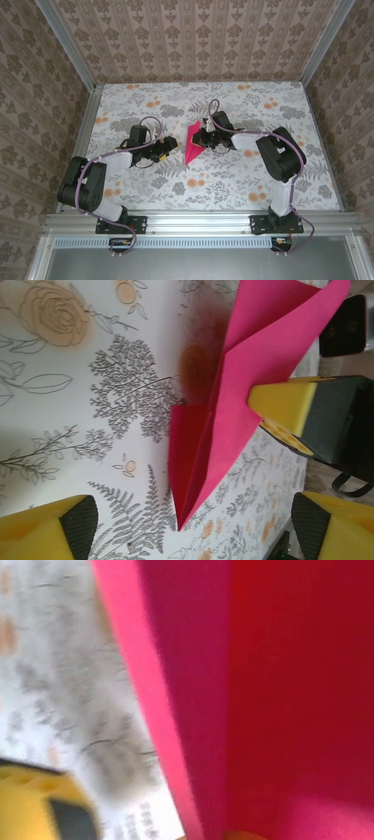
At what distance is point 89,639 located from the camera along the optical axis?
251mm

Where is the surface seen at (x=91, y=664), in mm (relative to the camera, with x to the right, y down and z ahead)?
(-47, -18, 252)

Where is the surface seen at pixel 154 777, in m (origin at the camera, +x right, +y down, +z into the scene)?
(-0.014, 0.033, 0.215)

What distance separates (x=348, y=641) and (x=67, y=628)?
18.9cm

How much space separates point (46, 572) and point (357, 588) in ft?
0.716

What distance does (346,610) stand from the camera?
115 millimetres

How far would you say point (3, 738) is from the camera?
17.02 inches

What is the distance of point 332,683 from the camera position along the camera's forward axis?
0.402 ft

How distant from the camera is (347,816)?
12.8 cm

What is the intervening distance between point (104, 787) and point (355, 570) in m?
0.188

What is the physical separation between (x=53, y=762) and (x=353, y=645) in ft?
0.824

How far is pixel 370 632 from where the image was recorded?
0.112 m

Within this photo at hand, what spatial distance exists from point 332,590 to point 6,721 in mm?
352

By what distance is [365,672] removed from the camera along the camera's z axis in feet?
0.378

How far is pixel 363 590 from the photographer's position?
0.111 metres

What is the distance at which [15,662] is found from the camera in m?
0.369

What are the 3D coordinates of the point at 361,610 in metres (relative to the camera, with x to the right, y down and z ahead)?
(0.040, -0.021, 0.112)
